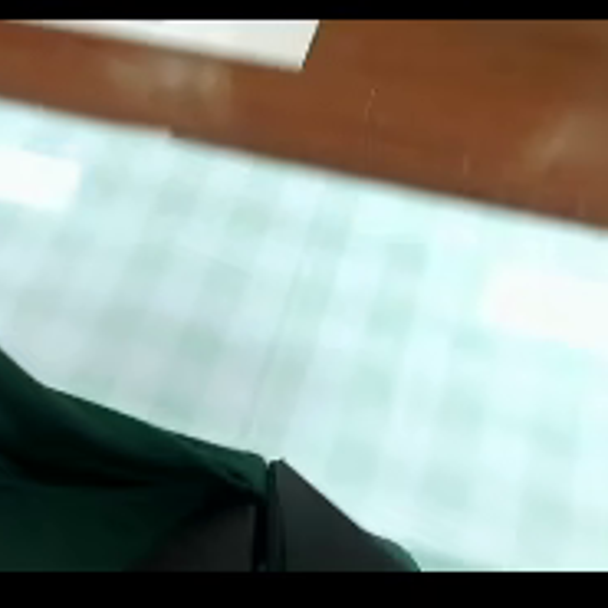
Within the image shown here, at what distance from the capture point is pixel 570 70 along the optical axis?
85.9 centimetres

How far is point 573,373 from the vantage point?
67.5cm

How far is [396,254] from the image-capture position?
729 millimetres

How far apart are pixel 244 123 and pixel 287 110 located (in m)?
0.05

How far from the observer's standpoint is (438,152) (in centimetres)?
78.9

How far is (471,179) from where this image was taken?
77.4 centimetres

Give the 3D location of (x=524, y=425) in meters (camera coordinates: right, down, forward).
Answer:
(0.186, 0.103, 0.647)

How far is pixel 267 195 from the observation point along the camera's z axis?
75.4 centimetres

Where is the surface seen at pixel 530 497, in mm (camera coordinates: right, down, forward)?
(182, 157, 614)

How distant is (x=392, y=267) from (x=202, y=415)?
9.11 inches

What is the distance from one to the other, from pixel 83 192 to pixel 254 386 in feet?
0.89

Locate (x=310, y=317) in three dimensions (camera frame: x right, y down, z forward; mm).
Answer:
(6, 12, 685)

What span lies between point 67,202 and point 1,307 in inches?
5.17

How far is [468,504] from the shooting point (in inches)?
23.93

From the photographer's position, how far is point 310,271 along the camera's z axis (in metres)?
0.71

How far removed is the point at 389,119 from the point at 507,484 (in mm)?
397

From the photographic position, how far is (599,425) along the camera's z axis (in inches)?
25.48

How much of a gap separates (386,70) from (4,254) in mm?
450
